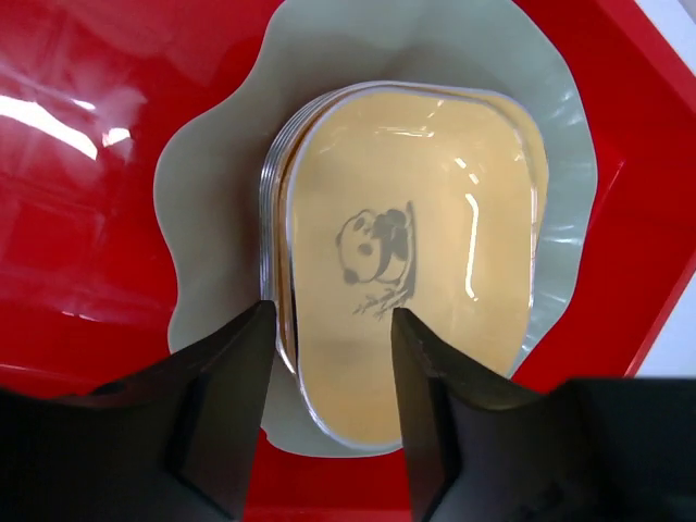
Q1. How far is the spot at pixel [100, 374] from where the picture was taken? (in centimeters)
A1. 21.6

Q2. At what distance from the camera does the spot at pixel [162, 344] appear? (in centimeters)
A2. 22.5

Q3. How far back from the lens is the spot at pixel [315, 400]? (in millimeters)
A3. 180

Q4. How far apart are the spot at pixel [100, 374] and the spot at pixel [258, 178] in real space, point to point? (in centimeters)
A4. 13.6

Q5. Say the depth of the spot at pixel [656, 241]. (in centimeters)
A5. 29.6

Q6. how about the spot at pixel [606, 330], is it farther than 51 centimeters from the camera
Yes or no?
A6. no

